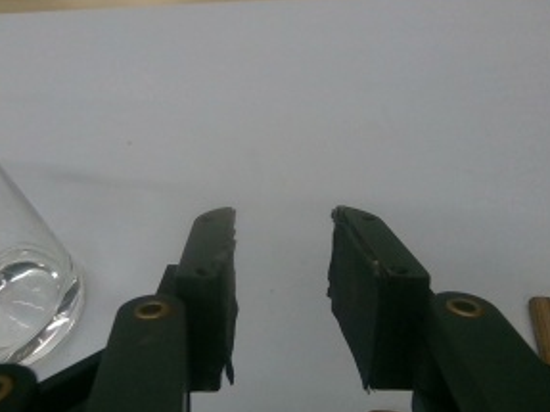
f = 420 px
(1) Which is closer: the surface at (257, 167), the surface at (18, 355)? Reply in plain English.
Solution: The surface at (18, 355) is the nearer one.
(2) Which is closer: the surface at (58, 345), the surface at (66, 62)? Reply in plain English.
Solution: The surface at (58, 345) is the nearer one.
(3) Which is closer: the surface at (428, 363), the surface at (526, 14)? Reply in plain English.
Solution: The surface at (428, 363) is the nearer one.
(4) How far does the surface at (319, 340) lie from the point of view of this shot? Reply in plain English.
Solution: The surface at (319, 340) sits about 16.8 centimetres away.
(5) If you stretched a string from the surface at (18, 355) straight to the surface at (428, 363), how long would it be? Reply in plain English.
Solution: They're about 17.3 centimetres apart.
